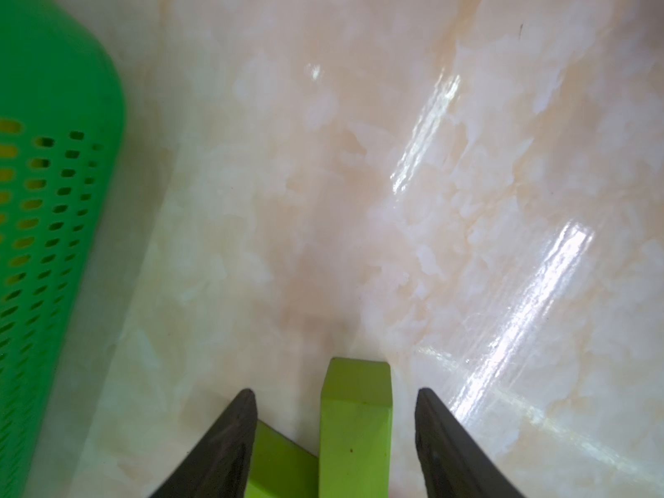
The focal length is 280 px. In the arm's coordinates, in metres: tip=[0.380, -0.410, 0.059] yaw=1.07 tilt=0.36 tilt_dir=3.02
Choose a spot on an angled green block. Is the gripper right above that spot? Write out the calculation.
Angled green block: pixel (355, 426)
Spot straight below the gripper: (350, 341)
Error right in the picture ≈ 0.005 m
Error up in the picture ≈ -0.021 m
Picture right, in the arm's axes = (cos(yaw), sin(yaw)) = (cos(1.07), sin(1.07)) = (0.480, 0.877)
Picture up, in the arm's axes = (-sin(yaw), cos(yaw)) = (-0.877, 0.480)
Move = error right · picture right + error up · picture up = 0.005 · (0.480, 0.877) + (-0.021) · (-0.877, 0.480) = (0.021, -0.006) m
Goal = tip + move = (0.380, -0.410) + (0.021, -0.006) = (0.401, -0.416) m
Distance to move = √(0.021² + (-0.006)²) = 0.022 m
Lined up (within 0.02 m)? 0.022 ≥ 0.02, so no
